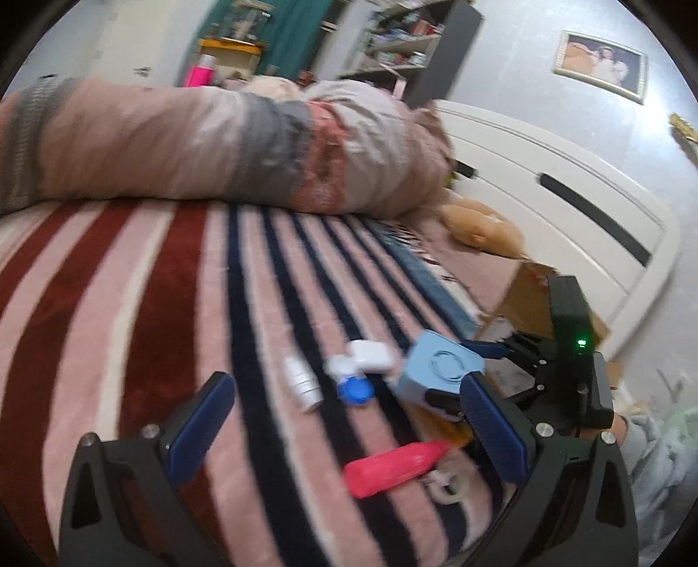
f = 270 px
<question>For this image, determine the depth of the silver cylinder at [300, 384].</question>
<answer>225 mm.</answer>
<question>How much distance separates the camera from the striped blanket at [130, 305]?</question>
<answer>219 mm.</answer>
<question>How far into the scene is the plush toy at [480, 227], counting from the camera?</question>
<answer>598 mm.</answer>
